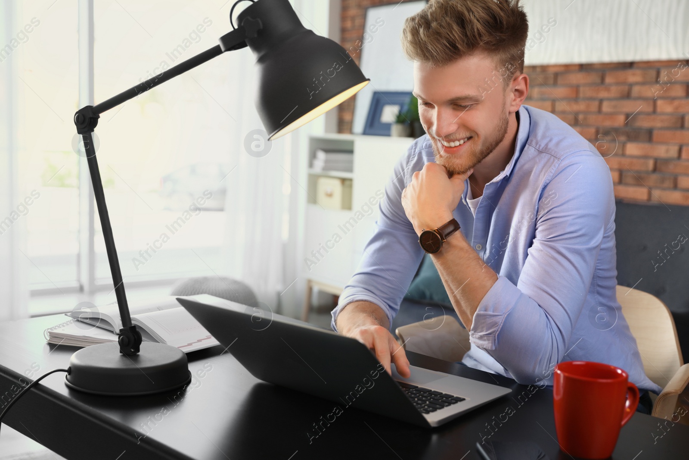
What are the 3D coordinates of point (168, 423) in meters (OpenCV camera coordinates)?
(-0.24, 0.26, 0.84)

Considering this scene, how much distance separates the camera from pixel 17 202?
346 cm

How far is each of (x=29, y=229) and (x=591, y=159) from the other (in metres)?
3.33

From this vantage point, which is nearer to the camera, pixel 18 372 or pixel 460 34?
pixel 18 372

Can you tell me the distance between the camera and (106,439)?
2.78ft

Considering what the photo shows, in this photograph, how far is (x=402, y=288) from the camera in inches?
59.7

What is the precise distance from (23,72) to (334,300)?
2.59m

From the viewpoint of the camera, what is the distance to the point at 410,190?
1.41 m

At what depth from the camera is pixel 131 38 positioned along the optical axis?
3.96m

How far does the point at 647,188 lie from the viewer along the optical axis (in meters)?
3.04

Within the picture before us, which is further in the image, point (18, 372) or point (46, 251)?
point (46, 251)

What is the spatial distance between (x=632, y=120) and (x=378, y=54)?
188 cm

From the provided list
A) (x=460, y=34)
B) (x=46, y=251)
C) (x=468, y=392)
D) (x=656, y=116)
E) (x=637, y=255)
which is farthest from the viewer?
(x=46, y=251)

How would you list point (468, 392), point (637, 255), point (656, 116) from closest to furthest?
1. point (468, 392)
2. point (637, 255)
3. point (656, 116)

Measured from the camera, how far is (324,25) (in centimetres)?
470

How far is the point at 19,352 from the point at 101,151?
299cm

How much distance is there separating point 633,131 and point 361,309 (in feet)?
7.50

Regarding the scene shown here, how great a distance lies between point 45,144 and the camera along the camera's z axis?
3658mm

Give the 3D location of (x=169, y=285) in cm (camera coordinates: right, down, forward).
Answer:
(-123, 39, 433)

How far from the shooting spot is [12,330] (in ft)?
4.32

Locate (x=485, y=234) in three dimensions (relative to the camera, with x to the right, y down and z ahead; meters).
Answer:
(0.34, 0.01, 1.51)

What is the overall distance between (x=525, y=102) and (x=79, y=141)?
101 inches

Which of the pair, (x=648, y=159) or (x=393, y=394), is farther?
(x=648, y=159)
